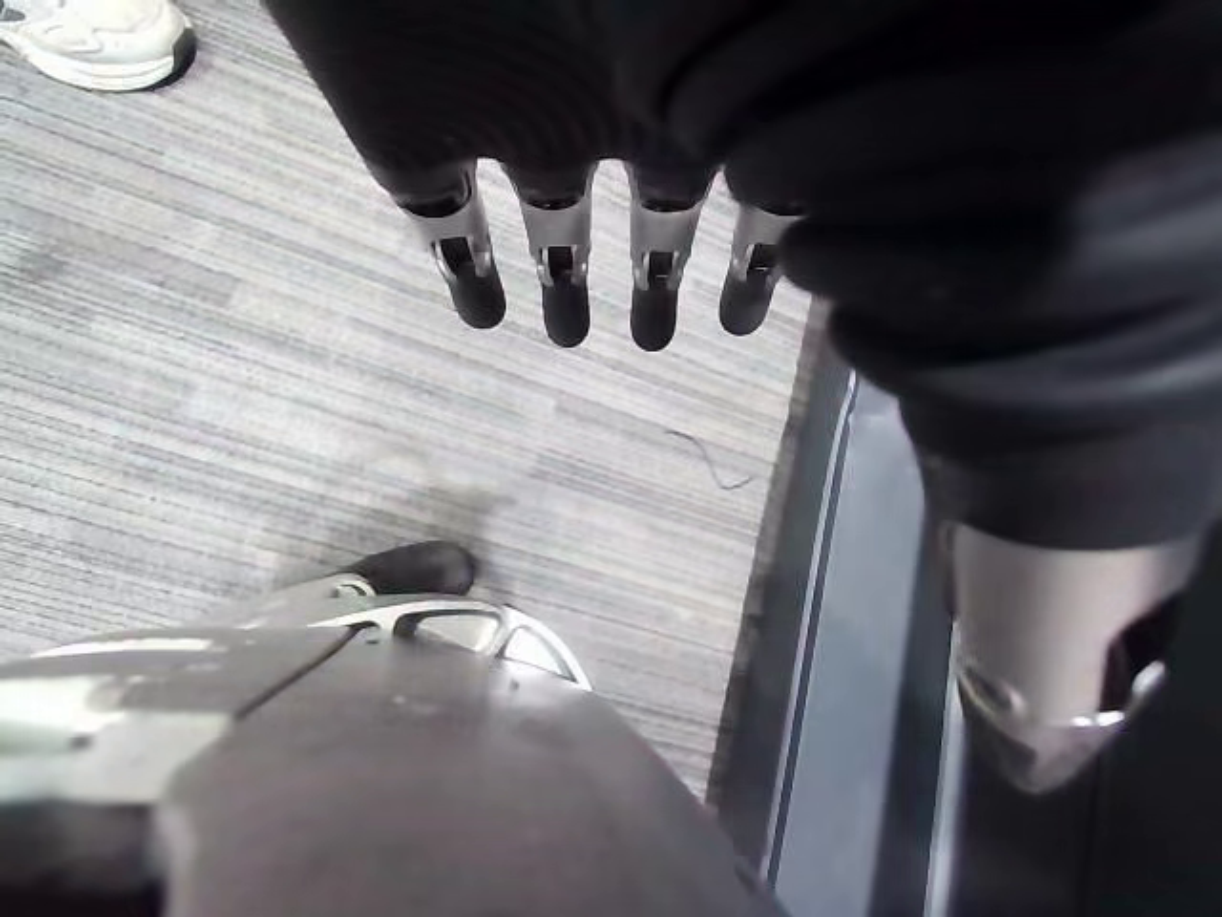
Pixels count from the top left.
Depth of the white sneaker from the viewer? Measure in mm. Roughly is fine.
536 mm

